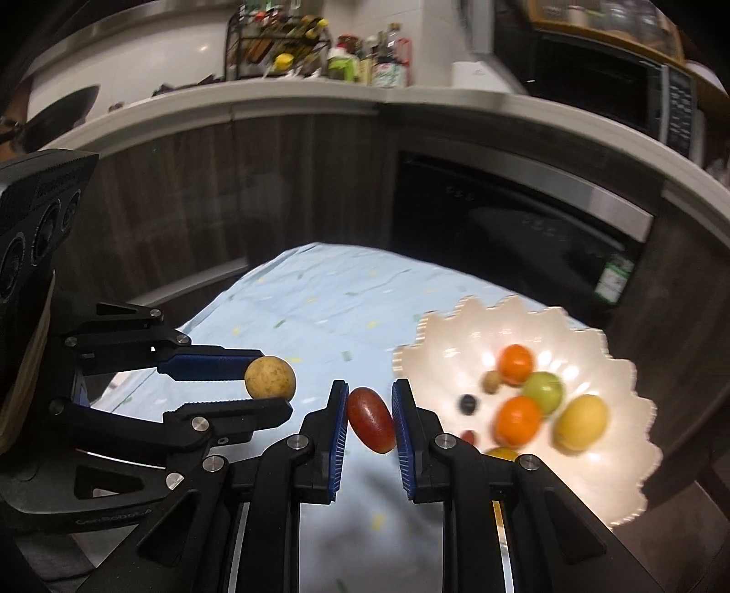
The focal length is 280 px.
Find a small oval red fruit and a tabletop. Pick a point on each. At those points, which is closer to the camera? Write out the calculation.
Small oval red fruit: at (370, 420), depth: about 10.7 cm
Tabletop: at (318, 291), depth: about 40.4 cm
Depths: 10.7 < 40.4
Closer to the camera: small oval red fruit
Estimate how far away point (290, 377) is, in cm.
12.9
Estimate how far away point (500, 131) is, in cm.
40.3
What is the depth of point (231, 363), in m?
0.13
